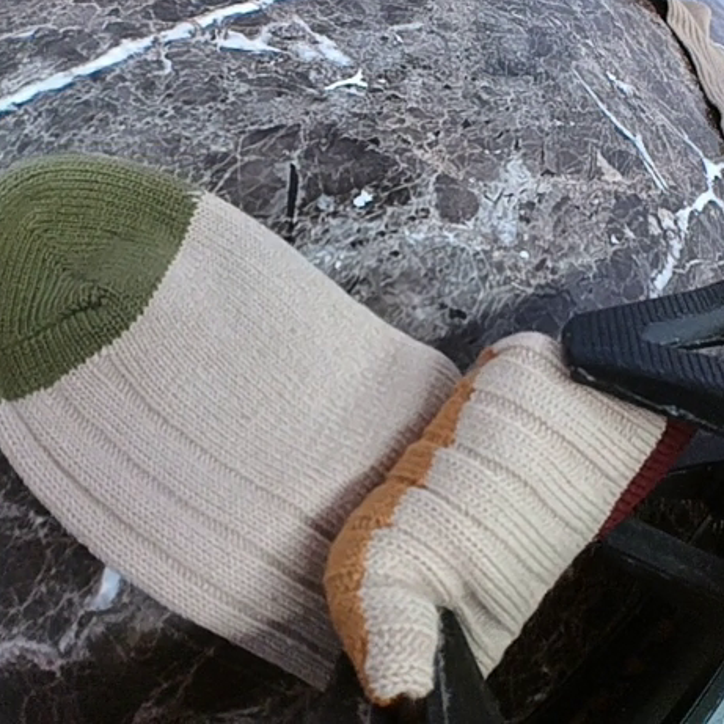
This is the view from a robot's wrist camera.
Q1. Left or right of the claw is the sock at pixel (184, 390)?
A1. It's left for the sock at pixel (184, 390).

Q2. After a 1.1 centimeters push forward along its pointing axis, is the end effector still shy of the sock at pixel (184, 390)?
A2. yes

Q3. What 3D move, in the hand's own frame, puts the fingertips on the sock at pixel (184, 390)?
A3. The gripper should go 4.3 centimeters to the left, 3.9 centimeters up and 2.6 centimeters forward.

